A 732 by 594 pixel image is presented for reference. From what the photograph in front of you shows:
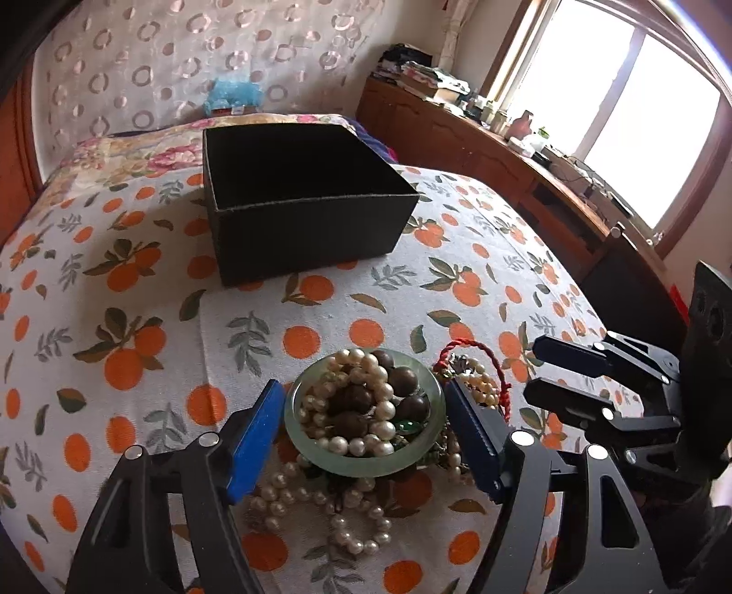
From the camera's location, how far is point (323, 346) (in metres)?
0.154

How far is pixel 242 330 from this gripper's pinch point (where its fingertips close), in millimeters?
72

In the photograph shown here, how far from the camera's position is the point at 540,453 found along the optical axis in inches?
2.48

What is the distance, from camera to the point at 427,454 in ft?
0.349

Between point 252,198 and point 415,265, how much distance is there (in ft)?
0.483

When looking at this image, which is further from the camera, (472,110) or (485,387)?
(472,110)

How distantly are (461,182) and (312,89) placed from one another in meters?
1.858

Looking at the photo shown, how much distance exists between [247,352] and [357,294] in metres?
0.079

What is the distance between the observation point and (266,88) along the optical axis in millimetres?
1369

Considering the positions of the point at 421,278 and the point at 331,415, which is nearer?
the point at 331,415

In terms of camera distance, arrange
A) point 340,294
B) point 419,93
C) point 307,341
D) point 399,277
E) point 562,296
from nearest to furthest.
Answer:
point 307,341
point 340,294
point 399,277
point 562,296
point 419,93

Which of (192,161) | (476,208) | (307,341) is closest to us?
(307,341)

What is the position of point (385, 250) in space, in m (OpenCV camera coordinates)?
(0.015, -0.045, 0.206)

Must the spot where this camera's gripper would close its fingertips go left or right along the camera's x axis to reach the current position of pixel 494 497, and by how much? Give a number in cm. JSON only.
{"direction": "right", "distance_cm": 3.6}

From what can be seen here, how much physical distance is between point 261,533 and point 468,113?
1.942 m

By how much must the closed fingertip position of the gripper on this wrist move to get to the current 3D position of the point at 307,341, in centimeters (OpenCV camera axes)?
(-3.2, -1.8, 2.2)

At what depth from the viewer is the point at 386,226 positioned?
183mm

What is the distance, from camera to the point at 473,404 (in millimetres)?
93

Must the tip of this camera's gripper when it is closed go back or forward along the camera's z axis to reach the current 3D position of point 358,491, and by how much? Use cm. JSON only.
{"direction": "back", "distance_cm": 3.4}

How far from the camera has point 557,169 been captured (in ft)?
3.736

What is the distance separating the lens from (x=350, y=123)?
119.1 cm

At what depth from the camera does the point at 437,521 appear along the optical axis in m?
0.111

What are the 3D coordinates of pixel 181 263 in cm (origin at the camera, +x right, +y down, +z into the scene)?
(-12.0, -3.1, 15.4)

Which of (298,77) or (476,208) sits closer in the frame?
(476,208)

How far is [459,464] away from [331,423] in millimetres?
62

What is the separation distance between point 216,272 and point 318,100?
209.2cm

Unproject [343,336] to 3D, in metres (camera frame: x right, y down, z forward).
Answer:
(-0.012, 0.015, 0.161)
